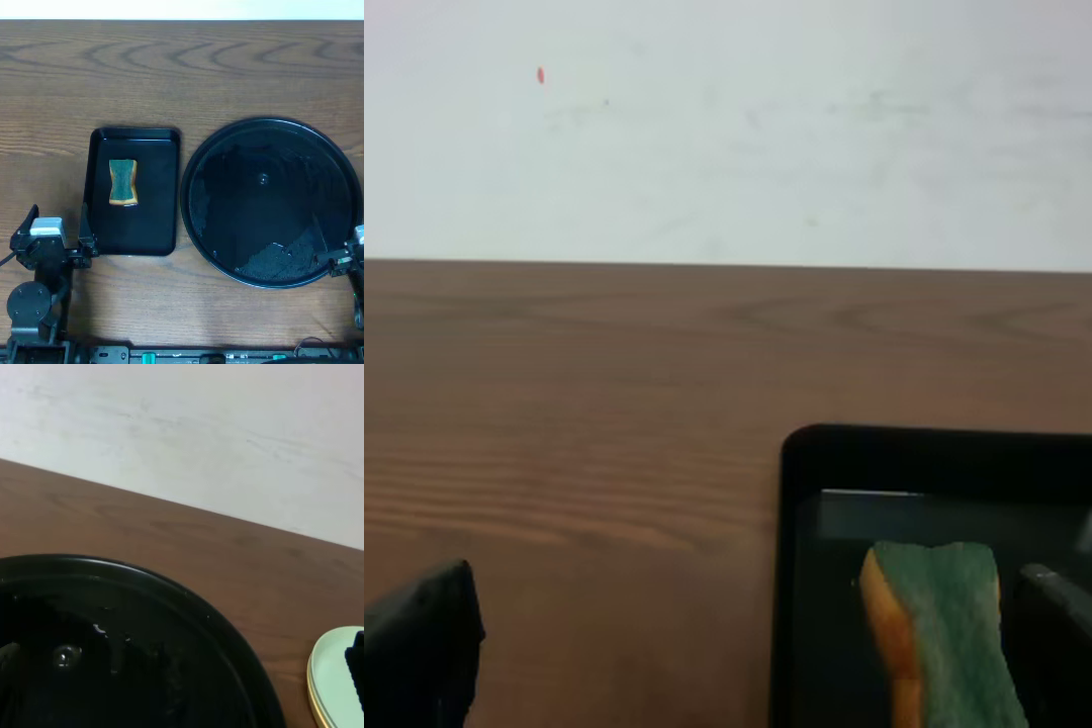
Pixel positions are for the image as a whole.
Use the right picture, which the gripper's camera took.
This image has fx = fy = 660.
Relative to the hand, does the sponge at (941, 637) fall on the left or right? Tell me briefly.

Confirmed: right.

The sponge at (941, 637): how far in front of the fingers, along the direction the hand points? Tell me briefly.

That'd be 105 mm.

